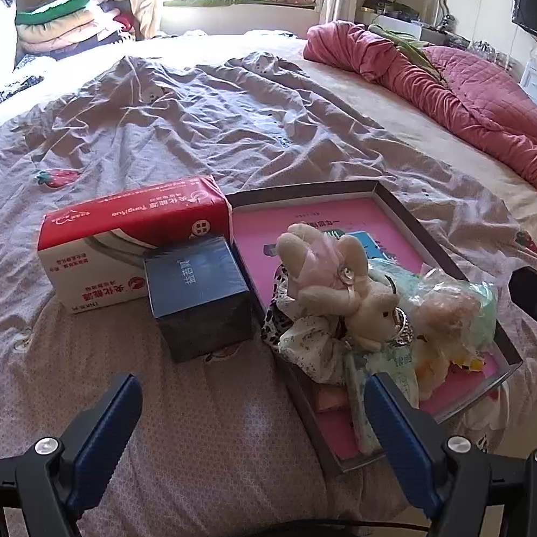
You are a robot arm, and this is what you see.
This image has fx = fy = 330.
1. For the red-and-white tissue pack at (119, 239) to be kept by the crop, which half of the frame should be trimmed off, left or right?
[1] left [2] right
2
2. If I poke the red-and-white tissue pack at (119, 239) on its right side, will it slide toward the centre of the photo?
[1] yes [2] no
2
